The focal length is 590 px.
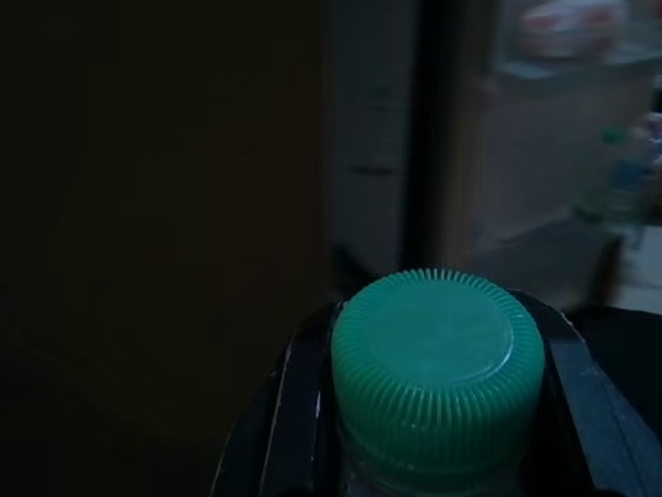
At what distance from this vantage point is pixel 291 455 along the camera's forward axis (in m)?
0.070

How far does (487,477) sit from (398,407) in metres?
0.016

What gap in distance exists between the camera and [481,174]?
868 mm

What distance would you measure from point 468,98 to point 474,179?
0.124 m

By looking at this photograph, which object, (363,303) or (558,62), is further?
(558,62)

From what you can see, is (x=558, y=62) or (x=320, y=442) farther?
(x=558, y=62)

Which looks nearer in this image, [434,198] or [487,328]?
[487,328]

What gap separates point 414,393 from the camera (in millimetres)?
68

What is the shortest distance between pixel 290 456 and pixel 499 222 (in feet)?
3.041

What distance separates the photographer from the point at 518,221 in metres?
0.974

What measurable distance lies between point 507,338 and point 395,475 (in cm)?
2.2

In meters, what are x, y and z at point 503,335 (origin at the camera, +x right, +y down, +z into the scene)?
(0.022, 0.011, 0.075)

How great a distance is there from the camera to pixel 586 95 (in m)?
0.877

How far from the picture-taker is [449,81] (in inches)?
31.26

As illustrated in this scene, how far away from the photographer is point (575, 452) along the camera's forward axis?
0.067 metres

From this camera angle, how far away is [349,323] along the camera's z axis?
79 millimetres

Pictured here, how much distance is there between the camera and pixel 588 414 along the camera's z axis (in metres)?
0.070

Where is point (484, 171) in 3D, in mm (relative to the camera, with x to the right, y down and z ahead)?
(228, -114, 866)

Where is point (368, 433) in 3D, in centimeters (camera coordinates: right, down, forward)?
(0.5, 2.2, 7.3)

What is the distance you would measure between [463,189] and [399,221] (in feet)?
0.373

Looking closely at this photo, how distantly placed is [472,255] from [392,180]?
18.9 cm
